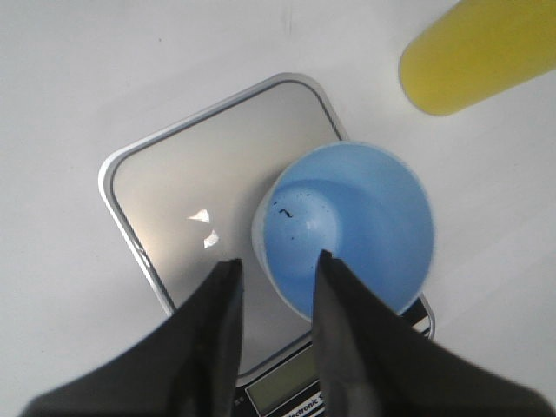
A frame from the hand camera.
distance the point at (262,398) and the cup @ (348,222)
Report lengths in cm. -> 11.7 centimetres.
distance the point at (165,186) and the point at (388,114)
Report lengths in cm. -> 17.1 centimetres.
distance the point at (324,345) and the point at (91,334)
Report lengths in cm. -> 20.0 centimetres.
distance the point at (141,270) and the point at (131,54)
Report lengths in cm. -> 13.8 centimetres.
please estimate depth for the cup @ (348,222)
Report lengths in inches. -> 9.4 inches.
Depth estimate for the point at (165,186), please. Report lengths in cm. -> 23.8 centimetres.
